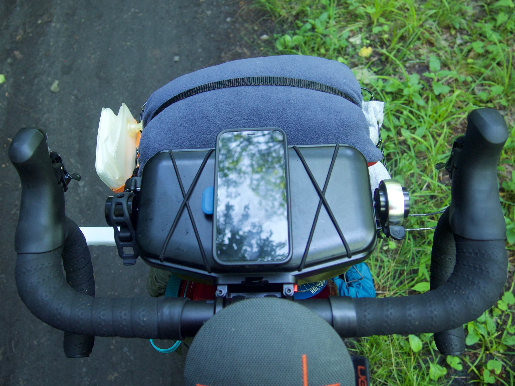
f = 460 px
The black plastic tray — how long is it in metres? 0.247
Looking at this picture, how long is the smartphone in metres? 0.130
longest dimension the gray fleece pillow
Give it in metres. 0.277
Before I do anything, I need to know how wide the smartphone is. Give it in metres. 0.072
